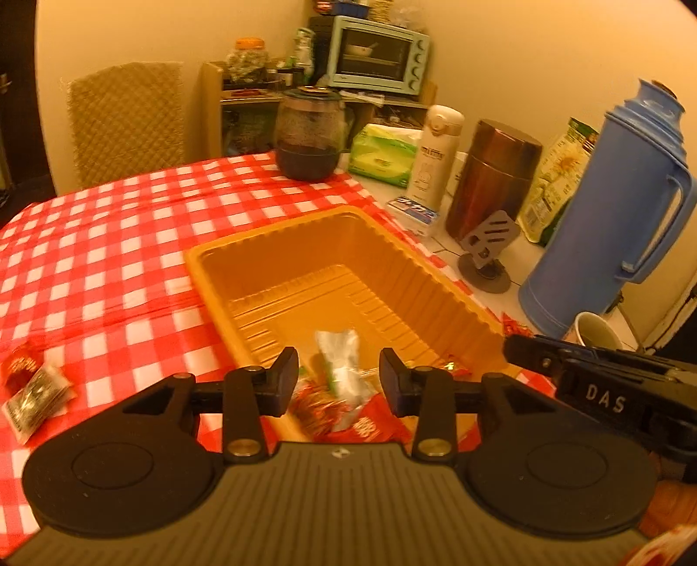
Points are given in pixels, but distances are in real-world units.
The estimated distance from the point at (x=451, y=96) to the point at (x=307, y=430) is 1329 mm.
Subtracting the depth of the point at (x=307, y=430) from that of the point at (x=435, y=96) gives 985 mm.
Of the point at (x=451, y=96) and the point at (x=337, y=200), the one nearer the lens is the point at (x=337, y=200).
Looking through the camera, the point at (x=494, y=234) is about 398 mm away.
